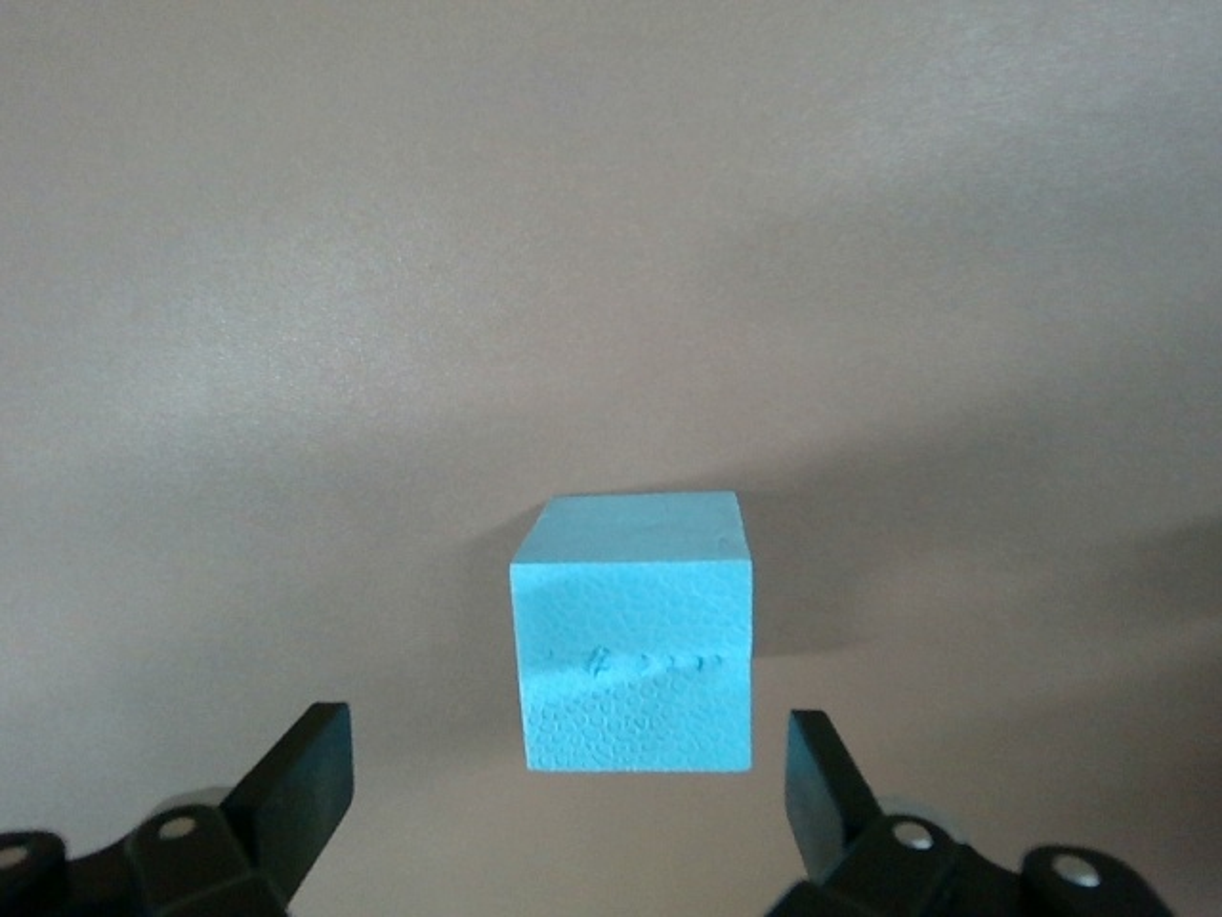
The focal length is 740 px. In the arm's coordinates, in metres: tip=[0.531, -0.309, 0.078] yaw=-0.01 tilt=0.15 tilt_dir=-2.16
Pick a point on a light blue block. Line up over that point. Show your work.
Light blue block: at (632, 629)
Spot straight below the gripper: (584, 688)
Error right in the image ≈ 0.012 m
Error up in the image ≈ 0.016 m
Image right, in the arm's axes = (cos(yaw), sin(yaw)) = (cos(-0.01), sin(-0.01)) = (1.000, -0.010)
Image up, in the arm's axes = (-sin(yaw), cos(yaw)) = (0.010, 1.000)
Move = error right × image right + error up × image up = 0.012 × (1.000, -0.010) + 0.016 × (0.010, 1.000) = (0.012, 0.016) m
Target = tip + move = (0.531, -0.309) + (0.012, 0.016) = (0.543, -0.293) m
Distance to move = √(0.012² + 0.016²) = 0.02000 m
Lined up before moving (within 0.02 m)? 0.02000 ≥ 0.02, so no
